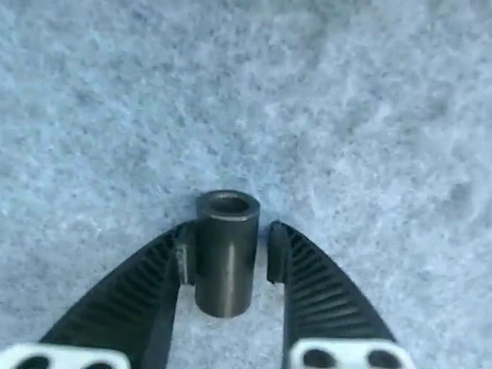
Before I do anything, I need to know how wide the dark sleeve is. Give it in cm.
Answer:
2.2
Please estimate the real-world length of the dark sleeve, taking its longest visible dimension. Give it in cm.
Answer:
3.7
Looking at this photo, what's the depth of the dark sleeve? Give it in cm.
Answer:
10.8
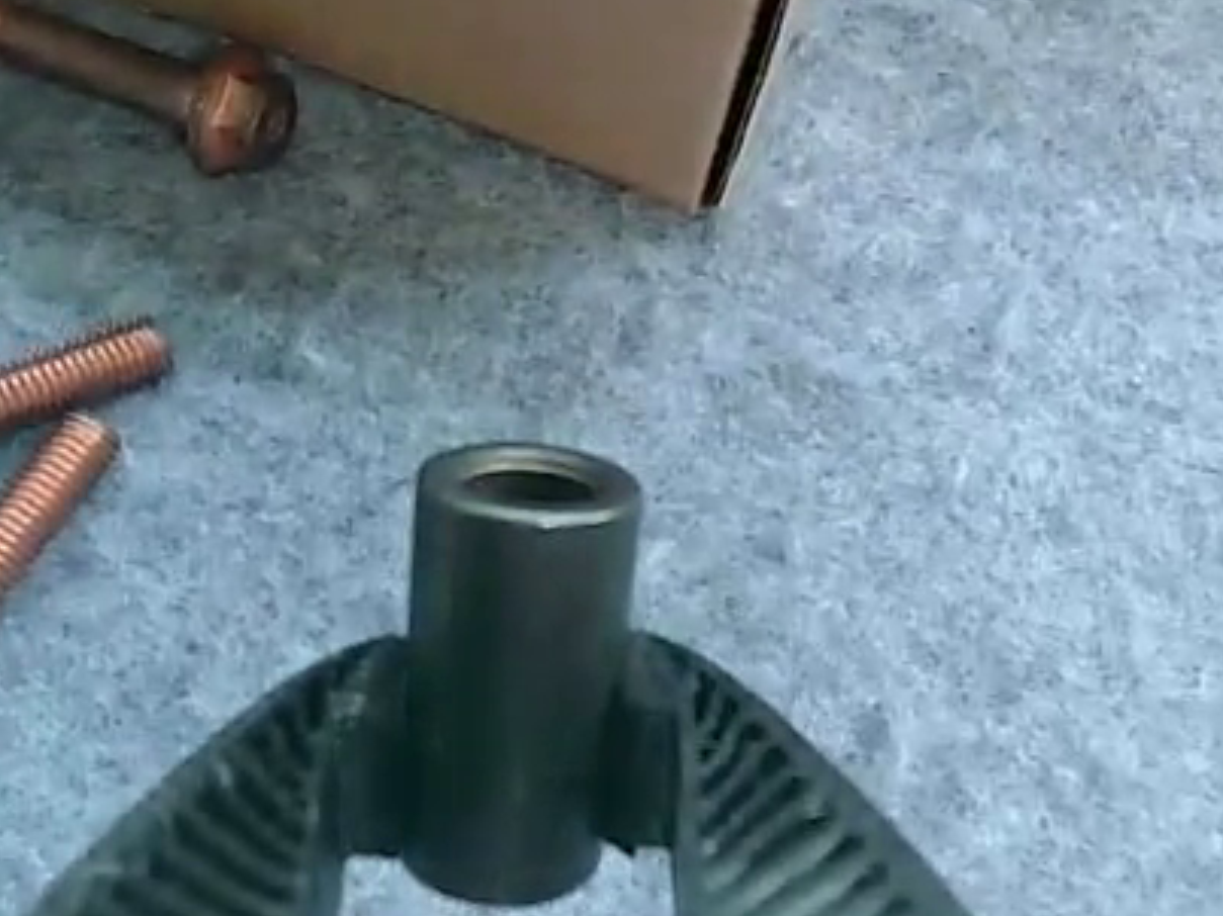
Before I do anything, I need to know how wide the sleeve is. Give it in cm.
Answer:
1.8
Please estimate the real-world length of the sleeve, taking its longest visible dimension. Give it in cm.
Answer:
4.0
Looking at this photo, what's the depth of the sleeve? Give it in cm.
Answer:
11.1
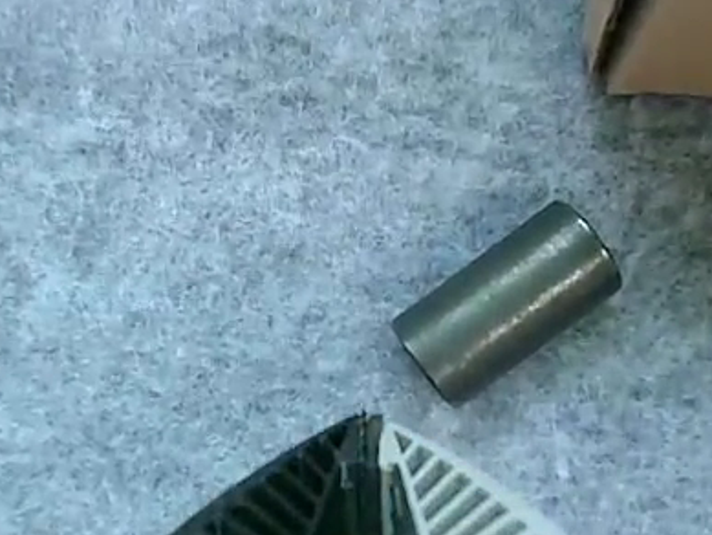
Before I do anything, I need to know how wide the lone sleeve is. Give it in cm.
Answer:
1.7
Please estimate the real-world length of the lone sleeve, taking its longest visible dimension. Give it in cm.
Answer:
3.3
Looking at this photo, what's the depth of the lone sleeve? Give it in cm.
Answer:
12.4
